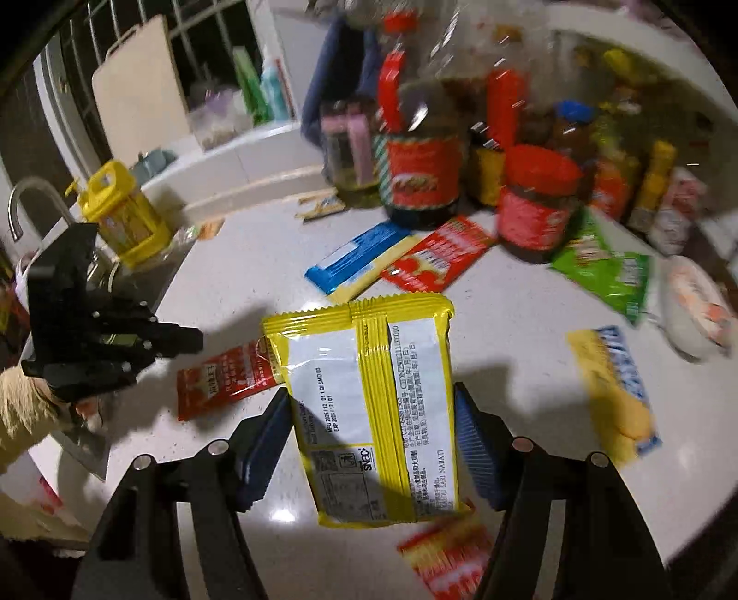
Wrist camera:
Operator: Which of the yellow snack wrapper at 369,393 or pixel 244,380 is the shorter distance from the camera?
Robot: The yellow snack wrapper at 369,393
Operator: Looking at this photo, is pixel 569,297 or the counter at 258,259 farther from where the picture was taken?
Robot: The counter at 258,259
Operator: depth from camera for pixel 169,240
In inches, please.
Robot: About 17.4 inches
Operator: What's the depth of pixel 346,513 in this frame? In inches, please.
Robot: About 4.3 inches
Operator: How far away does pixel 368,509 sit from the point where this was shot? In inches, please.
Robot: About 4.3 inches
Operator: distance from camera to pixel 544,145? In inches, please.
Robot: About 9.0 inches
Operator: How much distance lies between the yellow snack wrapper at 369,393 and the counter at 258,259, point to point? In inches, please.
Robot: About 11.8 inches
